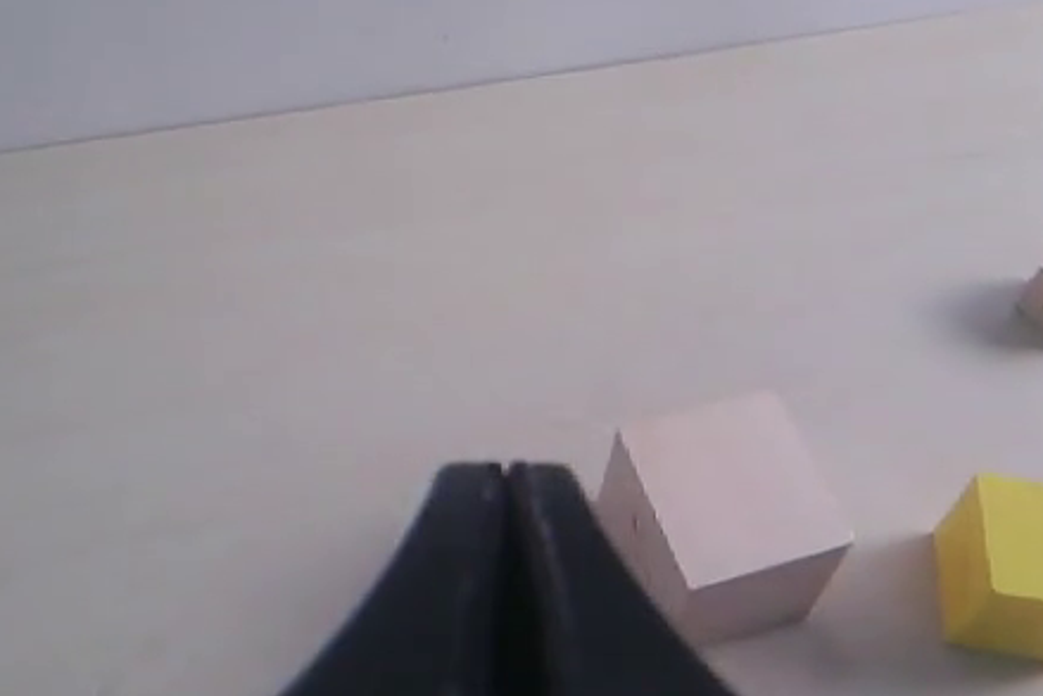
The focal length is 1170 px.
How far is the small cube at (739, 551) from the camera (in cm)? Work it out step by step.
True span ≈ 10.9 cm
Opposite edges: (667, 417), (779, 624)
Apparent span = √((779 − 667)² + (624 − 417)²) = 235 px
Distance = focal length × true span / apparent span = 1170 × 10.9 / 235 = 54.3 cm
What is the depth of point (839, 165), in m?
0.764
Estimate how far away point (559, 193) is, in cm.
73.1
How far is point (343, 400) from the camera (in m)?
0.618
